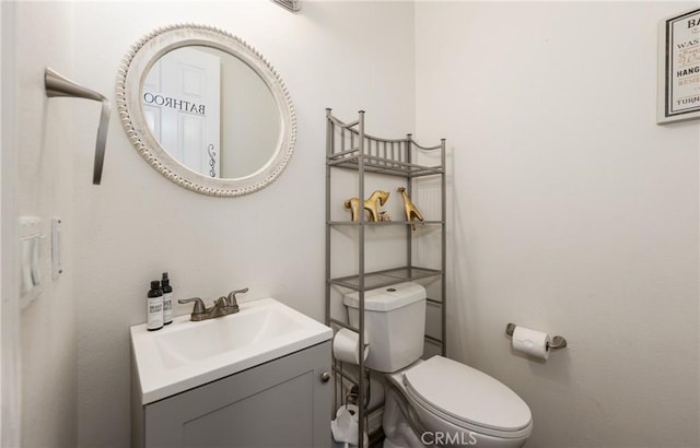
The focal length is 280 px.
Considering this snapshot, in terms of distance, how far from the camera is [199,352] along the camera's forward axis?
0.86 metres

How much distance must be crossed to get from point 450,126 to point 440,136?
3.0 inches

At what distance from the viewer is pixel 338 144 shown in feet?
4.44

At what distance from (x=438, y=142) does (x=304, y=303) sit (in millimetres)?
1173

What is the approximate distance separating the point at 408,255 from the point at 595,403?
1.02 m

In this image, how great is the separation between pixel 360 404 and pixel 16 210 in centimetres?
124

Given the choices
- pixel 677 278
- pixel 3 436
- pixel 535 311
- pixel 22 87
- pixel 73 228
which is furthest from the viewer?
pixel 535 311

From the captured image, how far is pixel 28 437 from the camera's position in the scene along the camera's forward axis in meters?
0.43

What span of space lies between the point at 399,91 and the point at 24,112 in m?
1.59

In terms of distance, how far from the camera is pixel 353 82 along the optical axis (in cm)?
142

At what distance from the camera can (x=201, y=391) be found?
0.61m

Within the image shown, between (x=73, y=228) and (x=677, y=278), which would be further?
(x=677, y=278)

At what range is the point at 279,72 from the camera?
116cm

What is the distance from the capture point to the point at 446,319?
1.59 m

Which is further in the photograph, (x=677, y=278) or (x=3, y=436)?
(x=677, y=278)

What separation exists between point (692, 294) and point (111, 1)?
210cm

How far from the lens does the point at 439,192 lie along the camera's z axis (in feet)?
5.28

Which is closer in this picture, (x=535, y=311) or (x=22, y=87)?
(x=22, y=87)

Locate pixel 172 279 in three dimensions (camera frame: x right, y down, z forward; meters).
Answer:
(-0.59, 0.18, 0.92)

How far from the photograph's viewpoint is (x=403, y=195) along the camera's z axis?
61.3 inches

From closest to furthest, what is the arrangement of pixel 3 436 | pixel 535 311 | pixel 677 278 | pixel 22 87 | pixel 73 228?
pixel 3 436
pixel 22 87
pixel 73 228
pixel 677 278
pixel 535 311

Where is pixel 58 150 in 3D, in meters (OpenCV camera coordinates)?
(-0.67, -0.17, 0.63)

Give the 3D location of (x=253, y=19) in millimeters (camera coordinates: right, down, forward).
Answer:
(-382, -809, 1090)
